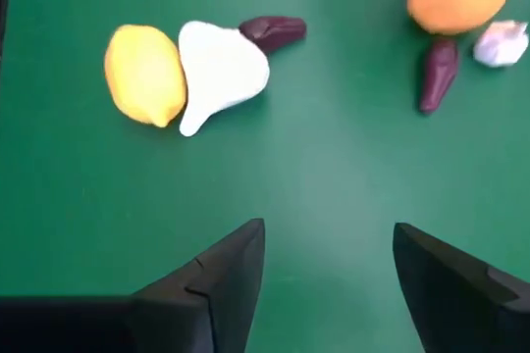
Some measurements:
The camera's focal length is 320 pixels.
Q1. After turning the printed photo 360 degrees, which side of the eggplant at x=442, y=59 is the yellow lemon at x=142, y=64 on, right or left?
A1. left

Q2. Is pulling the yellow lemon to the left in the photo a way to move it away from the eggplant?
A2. yes

